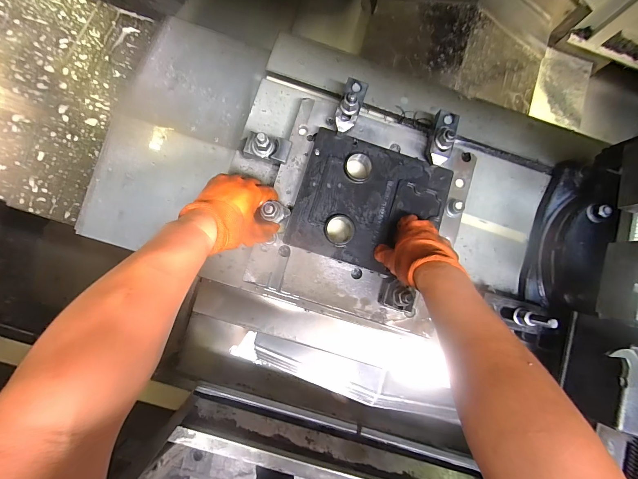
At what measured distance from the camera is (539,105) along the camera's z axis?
1.20m

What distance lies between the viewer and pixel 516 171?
0.58m

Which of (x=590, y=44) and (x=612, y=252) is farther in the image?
(x=590, y=44)

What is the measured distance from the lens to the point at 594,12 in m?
1.04

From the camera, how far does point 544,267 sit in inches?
20.81

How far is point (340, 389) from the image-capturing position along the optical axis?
77.8 centimetres

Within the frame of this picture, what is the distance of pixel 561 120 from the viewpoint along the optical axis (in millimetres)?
1177

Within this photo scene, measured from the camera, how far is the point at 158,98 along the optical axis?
0.59 meters

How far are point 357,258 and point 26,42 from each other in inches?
32.26

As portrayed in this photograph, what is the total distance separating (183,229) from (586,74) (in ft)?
5.42

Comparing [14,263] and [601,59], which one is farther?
[601,59]

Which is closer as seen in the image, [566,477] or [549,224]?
[566,477]

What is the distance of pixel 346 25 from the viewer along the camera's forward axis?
1.09 meters

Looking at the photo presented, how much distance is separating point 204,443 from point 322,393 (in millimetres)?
381

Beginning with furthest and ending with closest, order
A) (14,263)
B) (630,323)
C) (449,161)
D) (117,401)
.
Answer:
(14,263) > (449,161) > (630,323) > (117,401)

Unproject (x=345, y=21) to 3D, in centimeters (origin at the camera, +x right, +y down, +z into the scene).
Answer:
(10.1, -82.0, 109.7)

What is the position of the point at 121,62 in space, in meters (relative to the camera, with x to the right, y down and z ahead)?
(-0.420, -0.377, 0.619)

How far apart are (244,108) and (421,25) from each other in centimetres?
75.2

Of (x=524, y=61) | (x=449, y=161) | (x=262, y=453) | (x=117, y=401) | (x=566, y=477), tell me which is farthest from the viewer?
(x=524, y=61)

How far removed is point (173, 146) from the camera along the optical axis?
1.928 ft

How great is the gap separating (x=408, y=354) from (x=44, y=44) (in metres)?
1.11

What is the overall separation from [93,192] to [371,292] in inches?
22.49

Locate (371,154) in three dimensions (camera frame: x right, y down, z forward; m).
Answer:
(0.091, -0.149, 0.511)
